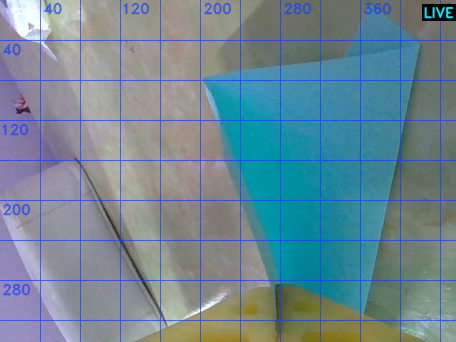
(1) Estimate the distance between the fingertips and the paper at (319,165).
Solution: 1.8 in
